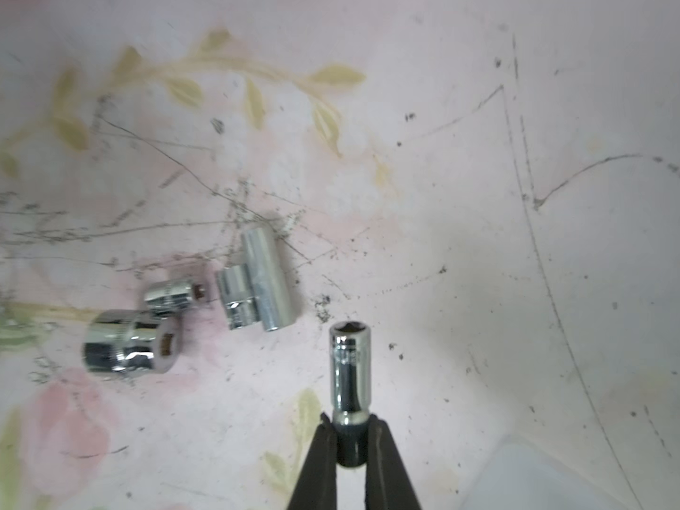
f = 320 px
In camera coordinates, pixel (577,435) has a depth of 0.140 m.
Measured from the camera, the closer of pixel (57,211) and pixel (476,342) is pixel (476,342).
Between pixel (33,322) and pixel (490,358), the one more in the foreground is pixel (490,358).
